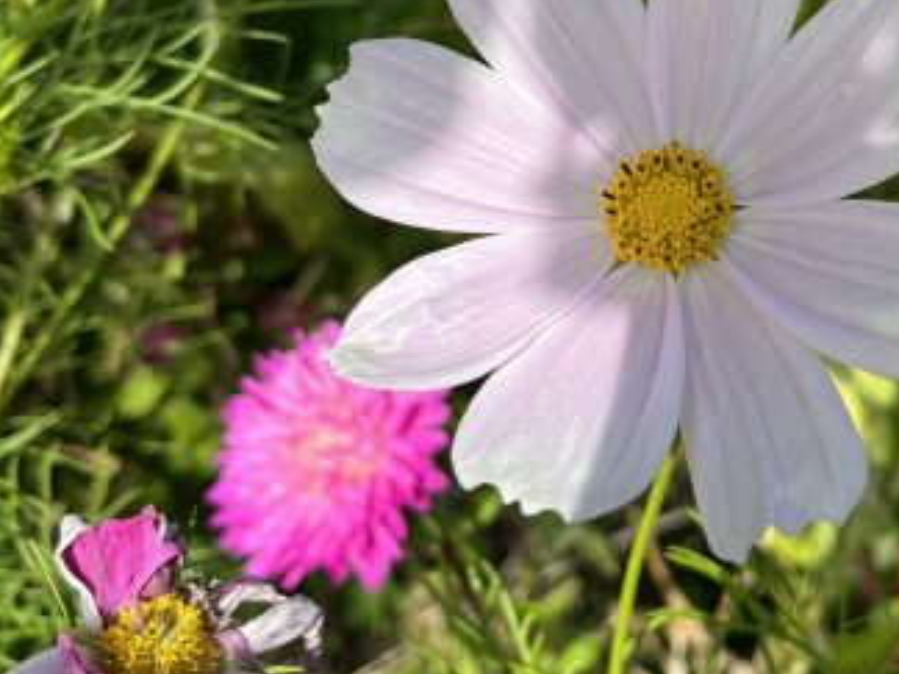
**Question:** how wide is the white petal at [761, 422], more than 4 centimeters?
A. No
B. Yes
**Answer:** A.

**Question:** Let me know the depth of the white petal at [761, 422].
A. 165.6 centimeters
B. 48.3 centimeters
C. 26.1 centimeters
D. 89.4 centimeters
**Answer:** C.

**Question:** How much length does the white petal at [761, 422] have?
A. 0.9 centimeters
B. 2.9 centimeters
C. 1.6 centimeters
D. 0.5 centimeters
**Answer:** B.

